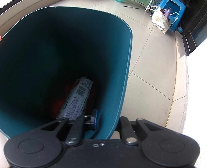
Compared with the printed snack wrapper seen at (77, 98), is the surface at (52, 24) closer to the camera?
Yes.
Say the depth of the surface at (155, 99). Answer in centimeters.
42.0 cm.
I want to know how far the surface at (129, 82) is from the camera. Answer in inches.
17.0 in.
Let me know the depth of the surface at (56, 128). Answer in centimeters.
6.4 cm.
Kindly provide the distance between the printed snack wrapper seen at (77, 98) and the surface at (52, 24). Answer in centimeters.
20.9 cm.
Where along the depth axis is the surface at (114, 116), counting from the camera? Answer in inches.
3.3 in.
